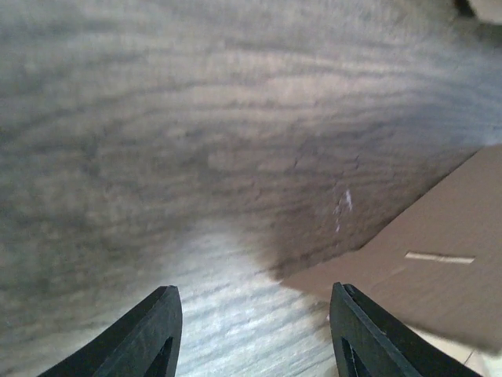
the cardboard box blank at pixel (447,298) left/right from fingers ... right 0.063 m
